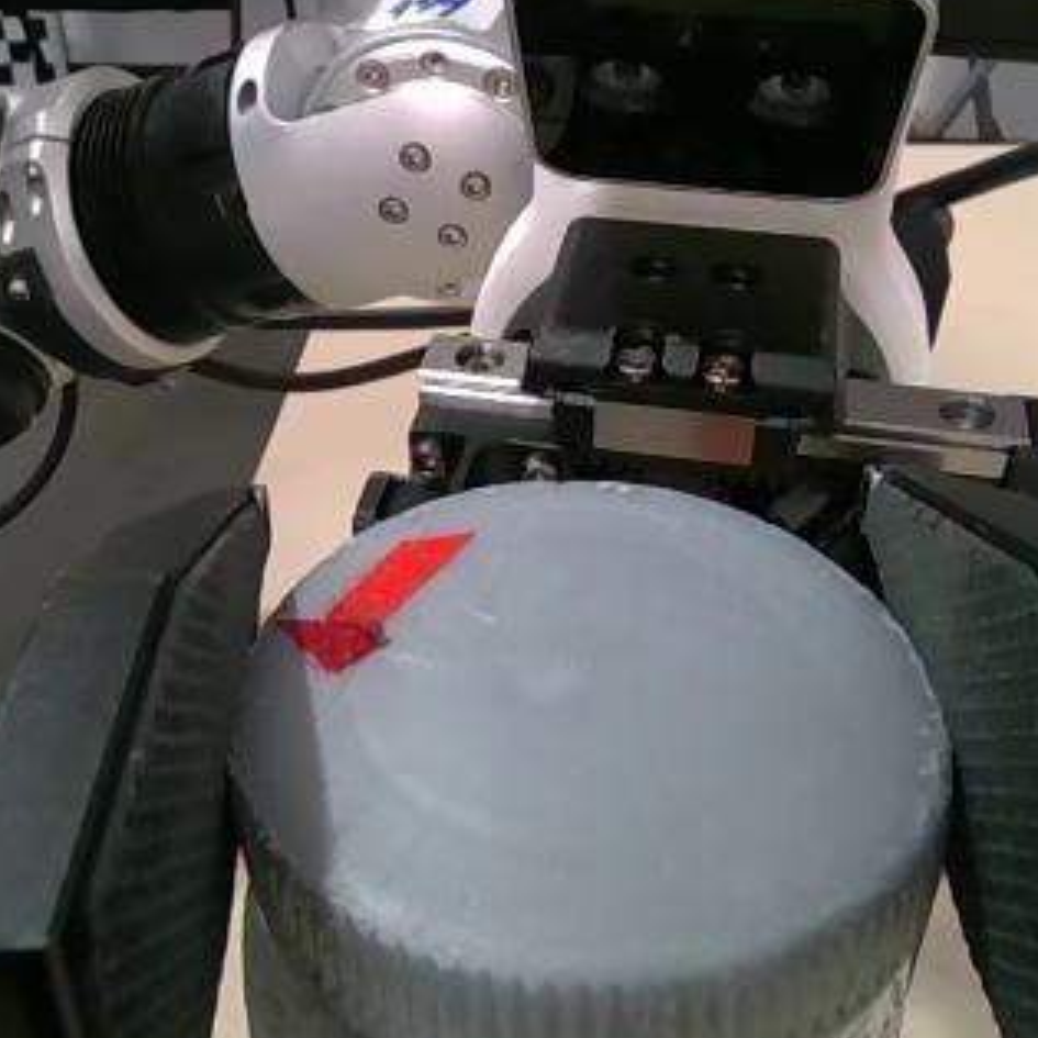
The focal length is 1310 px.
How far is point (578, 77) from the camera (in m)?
0.150
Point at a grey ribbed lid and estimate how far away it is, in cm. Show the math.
Pixel: (604, 832)
Opposite edges: (238, 787), (947, 787)
Size in pixels = 947 - 238 = 709 px
Physical size ≈ 4.3 cm
Depth = focal length * physical size / size in pixels = 1310 * 4.3 / 709 = 7.9 cm
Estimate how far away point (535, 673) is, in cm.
8.5
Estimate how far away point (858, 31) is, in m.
0.129
